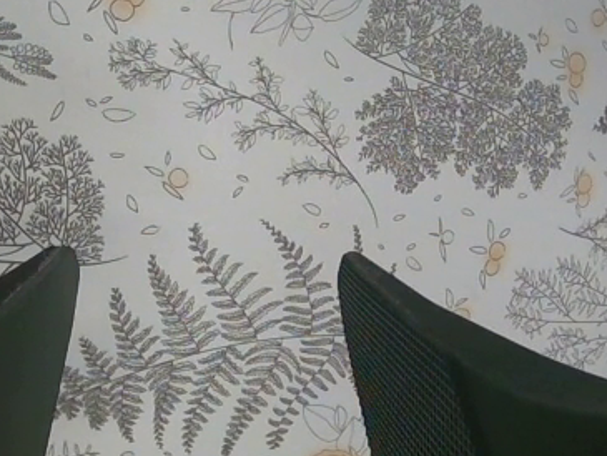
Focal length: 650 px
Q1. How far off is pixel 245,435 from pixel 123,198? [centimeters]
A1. 11.3 cm

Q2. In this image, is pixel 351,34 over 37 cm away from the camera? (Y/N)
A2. N

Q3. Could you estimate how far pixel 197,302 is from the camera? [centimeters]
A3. 24.8 cm

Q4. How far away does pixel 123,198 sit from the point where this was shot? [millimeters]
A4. 225 mm

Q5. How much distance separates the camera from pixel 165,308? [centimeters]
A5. 24.2 cm

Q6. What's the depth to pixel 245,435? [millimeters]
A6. 272 mm

